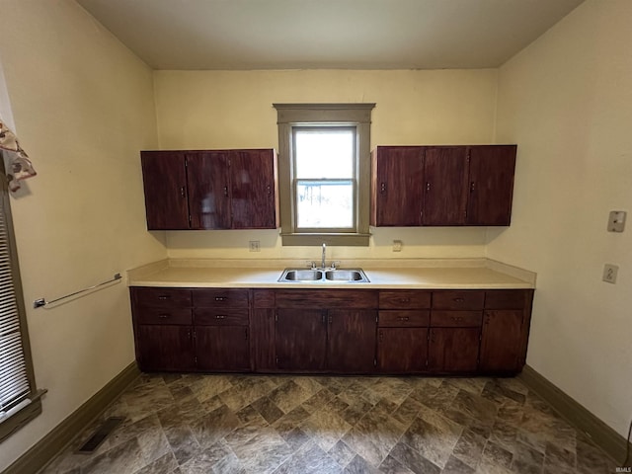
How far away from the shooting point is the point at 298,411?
197 cm

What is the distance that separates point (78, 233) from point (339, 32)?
100 inches

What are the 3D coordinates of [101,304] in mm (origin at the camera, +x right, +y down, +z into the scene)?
(-1713, 540, 2012)

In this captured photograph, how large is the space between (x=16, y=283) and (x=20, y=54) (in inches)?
52.6

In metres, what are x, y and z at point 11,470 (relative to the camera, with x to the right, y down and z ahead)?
(-1.69, 1.30, 1.40)

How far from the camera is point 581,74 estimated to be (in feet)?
5.95

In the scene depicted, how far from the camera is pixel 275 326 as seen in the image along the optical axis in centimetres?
231

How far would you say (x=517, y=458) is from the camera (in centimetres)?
159

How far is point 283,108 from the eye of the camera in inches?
104

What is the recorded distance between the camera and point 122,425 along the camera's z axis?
72.9 inches

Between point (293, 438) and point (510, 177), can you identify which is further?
point (510, 177)

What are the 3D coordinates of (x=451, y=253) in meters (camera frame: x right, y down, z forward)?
(1.51, 0.18, 2.81)

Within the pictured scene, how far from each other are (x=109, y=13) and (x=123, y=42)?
1.22ft

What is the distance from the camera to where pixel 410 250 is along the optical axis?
2820 millimetres

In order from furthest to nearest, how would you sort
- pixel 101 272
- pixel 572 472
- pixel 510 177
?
pixel 510 177, pixel 101 272, pixel 572 472

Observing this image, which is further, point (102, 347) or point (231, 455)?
point (102, 347)

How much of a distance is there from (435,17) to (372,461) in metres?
3.14

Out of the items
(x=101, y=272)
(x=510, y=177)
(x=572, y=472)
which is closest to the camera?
(x=572, y=472)

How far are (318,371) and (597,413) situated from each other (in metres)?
1.99

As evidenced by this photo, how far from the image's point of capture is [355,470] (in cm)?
153

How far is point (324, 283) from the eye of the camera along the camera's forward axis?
88.9 inches

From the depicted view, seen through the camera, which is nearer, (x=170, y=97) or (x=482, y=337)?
(x=482, y=337)

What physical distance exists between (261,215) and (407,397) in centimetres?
207
